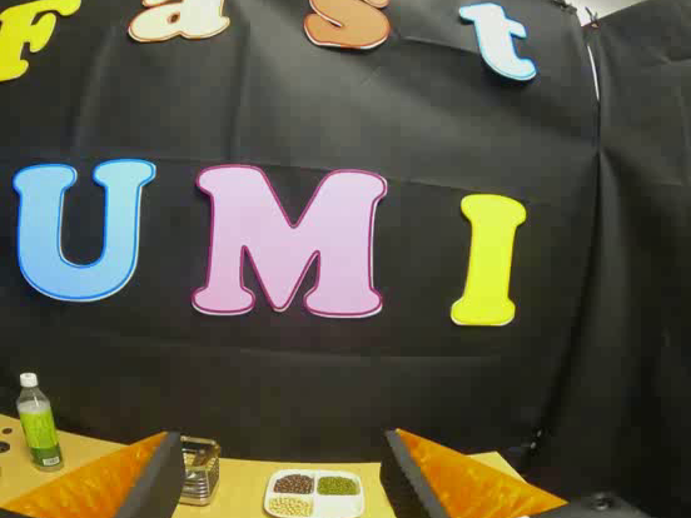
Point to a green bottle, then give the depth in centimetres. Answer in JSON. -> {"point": [39, 422], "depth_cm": 49}
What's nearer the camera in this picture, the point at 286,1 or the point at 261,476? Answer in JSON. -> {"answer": "point at 261,476"}
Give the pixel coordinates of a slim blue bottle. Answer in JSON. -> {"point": null}
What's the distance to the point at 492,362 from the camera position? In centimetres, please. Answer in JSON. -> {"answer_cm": 84}
